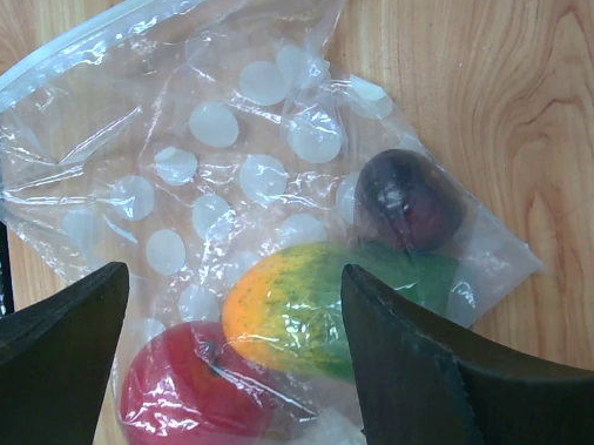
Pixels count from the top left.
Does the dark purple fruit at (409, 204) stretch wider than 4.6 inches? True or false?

false

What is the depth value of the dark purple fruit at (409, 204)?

around 7.7 inches

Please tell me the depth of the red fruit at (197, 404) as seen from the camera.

around 8.3 inches

